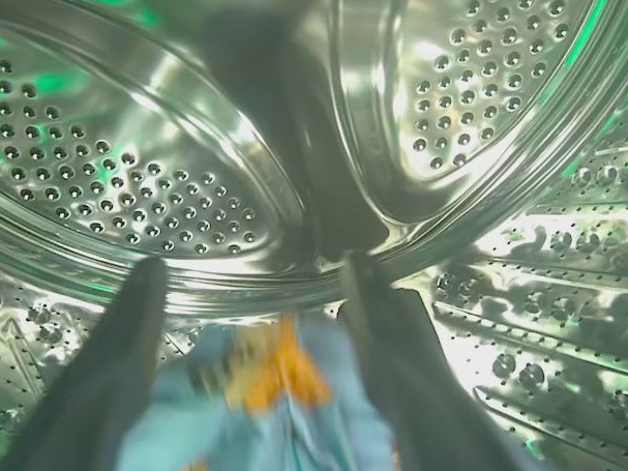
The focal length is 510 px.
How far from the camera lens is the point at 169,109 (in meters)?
0.306

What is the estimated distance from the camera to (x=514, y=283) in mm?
346

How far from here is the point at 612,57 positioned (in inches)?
12.28

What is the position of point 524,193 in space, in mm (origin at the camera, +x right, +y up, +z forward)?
(141, 29, 356)

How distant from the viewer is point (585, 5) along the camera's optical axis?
0.302 meters

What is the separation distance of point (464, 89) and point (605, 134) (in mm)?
93

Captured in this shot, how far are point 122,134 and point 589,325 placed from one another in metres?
0.300

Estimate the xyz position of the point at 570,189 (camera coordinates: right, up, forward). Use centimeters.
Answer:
(16.6, 3.0, 34.3)

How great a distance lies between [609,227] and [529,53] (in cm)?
11.5

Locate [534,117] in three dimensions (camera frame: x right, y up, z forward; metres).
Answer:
(0.144, 0.078, 0.340)

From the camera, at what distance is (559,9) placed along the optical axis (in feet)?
0.991

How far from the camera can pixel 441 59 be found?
1.017ft

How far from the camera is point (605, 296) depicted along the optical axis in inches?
11.73

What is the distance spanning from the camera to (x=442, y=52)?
1.003 ft

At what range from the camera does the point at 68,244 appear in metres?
0.359
